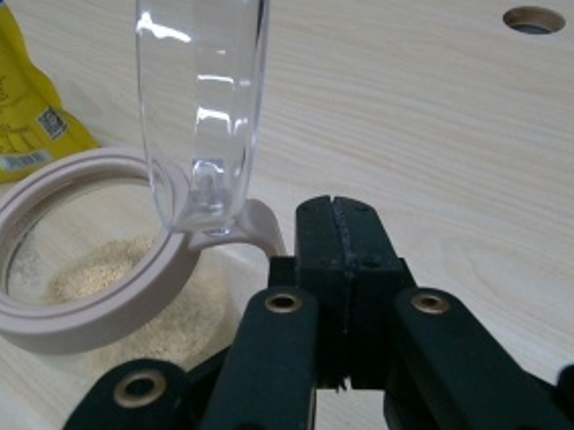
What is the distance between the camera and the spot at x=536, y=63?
The z-distance from the camera to the spot at x=536, y=63 is 0.333m.

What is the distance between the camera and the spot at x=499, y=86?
The z-distance from the camera to the spot at x=499, y=86 is 0.320m.

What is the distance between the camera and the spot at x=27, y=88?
The z-distance from the camera to the spot at x=27, y=88 is 0.264m.

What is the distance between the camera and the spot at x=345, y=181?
The z-distance from the camera to the spot at x=345, y=181 is 0.277m.

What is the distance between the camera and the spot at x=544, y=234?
The z-distance from the camera to the spot at x=544, y=234 is 0.238m.

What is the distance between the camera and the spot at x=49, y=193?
The z-distance from the camera to the spot at x=49, y=193 is 0.175m.

